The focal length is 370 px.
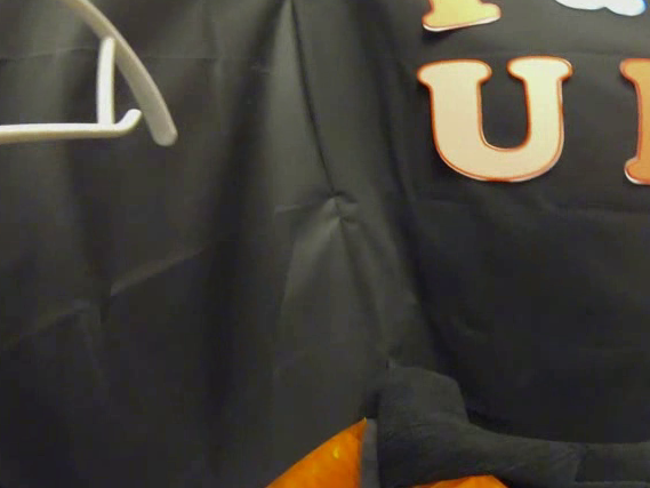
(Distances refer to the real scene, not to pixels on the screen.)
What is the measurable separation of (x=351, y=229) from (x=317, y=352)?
1.165 feet

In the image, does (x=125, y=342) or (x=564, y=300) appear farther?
(x=564, y=300)

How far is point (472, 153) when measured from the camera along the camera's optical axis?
29.03 inches

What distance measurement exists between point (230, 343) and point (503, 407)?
0.83 metres

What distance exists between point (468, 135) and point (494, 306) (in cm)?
48.3

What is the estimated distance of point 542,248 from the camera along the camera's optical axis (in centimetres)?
72.0

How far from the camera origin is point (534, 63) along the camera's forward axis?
1.927 ft

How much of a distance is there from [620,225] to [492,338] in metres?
0.47

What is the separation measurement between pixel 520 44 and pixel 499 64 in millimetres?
76

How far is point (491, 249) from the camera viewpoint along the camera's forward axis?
0.79m

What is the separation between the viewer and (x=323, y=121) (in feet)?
2.79

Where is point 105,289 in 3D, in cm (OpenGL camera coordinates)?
(-32.7, -7.1, -46.5)

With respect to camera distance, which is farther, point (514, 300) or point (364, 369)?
point (364, 369)

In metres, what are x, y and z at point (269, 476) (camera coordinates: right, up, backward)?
(-0.156, -0.604, -0.684)

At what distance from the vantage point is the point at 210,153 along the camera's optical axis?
0.64m

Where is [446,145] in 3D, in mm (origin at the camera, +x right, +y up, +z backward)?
(267, 256, -764)

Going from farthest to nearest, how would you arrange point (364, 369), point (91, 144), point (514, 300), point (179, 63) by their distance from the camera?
1. point (364, 369)
2. point (514, 300)
3. point (179, 63)
4. point (91, 144)

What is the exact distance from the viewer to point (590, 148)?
0.59 meters

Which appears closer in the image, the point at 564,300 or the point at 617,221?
the point at 617,221

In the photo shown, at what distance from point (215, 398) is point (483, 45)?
0.99 metres

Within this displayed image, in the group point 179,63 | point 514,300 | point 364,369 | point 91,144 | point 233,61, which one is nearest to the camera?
point 91,144

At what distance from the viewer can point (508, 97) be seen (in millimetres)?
654

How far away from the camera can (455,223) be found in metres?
0.82
